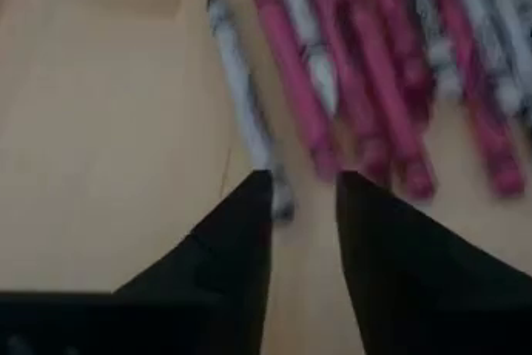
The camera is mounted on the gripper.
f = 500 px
Relative to the crayons, the grey crayon is on the left in the image.
The vertical direction in the image that takes the gripper toward the crayons is up.
